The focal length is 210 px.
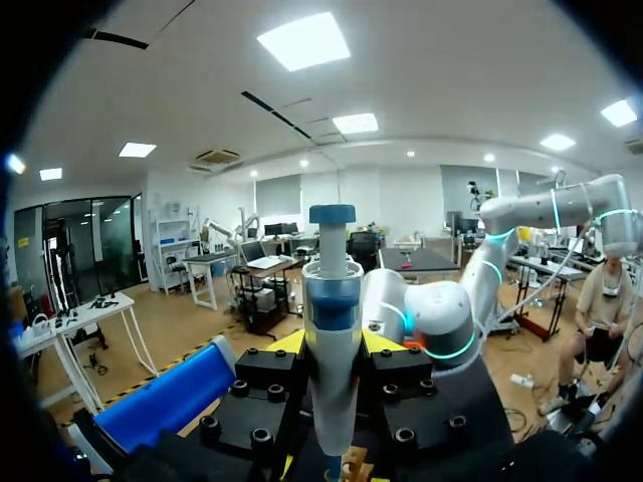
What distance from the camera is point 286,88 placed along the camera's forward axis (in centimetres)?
172.8

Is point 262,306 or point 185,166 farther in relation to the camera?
point 185,166

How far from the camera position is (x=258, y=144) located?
10.757 feet

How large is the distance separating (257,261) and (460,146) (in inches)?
153.22

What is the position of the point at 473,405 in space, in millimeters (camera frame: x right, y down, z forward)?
(345, 375, 326)

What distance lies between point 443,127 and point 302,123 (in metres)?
2.165

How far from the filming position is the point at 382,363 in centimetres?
8.2

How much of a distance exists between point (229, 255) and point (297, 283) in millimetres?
1360

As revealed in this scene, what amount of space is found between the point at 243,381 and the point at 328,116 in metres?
3.092

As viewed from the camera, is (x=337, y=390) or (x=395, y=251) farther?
(x=395, y=251)

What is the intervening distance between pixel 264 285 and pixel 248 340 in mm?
1050

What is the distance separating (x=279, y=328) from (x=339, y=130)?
2.907 meters

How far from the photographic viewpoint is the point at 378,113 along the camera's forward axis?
2418 mm

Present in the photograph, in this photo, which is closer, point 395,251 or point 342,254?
point 342,254

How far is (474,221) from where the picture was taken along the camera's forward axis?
14.421 ft

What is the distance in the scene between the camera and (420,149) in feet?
11.635

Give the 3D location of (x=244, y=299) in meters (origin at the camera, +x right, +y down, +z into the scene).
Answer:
(-0.980, 0.551, 2.221)

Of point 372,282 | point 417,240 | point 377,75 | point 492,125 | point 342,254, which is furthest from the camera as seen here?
point 417,240

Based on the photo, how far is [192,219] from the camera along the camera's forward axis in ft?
13.748

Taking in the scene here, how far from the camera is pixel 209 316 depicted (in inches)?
98.50

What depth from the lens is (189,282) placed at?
3.748 m

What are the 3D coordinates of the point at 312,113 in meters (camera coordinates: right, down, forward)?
(-0.249, -1.824, 2.408)

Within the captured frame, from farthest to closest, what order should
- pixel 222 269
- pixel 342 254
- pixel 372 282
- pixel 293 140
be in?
pixel 222 269 > pixel 293 140 > pixel 372 282 > pixel 342 254
